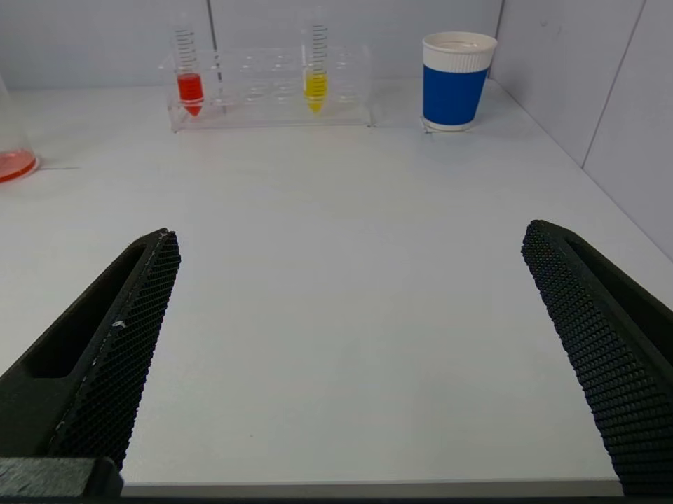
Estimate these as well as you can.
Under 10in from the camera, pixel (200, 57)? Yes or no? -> no
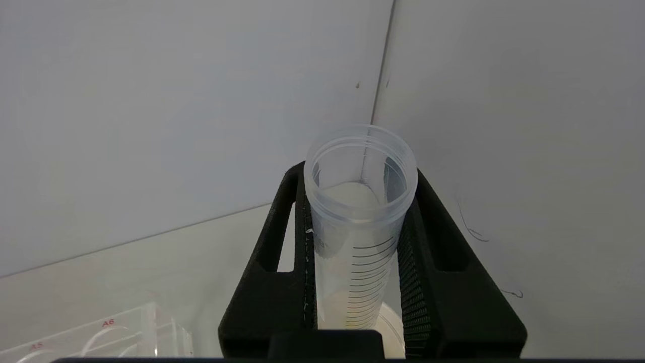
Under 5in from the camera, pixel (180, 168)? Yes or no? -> no
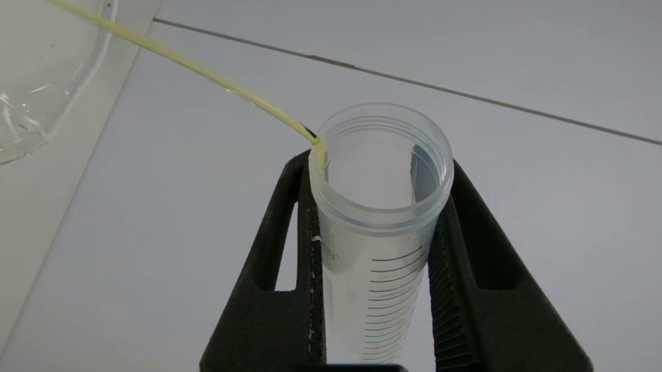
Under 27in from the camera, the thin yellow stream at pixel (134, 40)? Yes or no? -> yes
